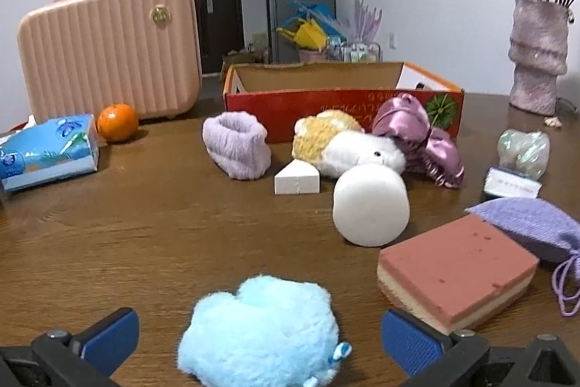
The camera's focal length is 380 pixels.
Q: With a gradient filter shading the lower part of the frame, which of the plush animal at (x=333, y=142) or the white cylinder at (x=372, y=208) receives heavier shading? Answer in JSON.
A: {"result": "the white cylinder"}
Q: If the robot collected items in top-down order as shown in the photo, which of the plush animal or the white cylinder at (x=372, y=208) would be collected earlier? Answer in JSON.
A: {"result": "the plush animal"}
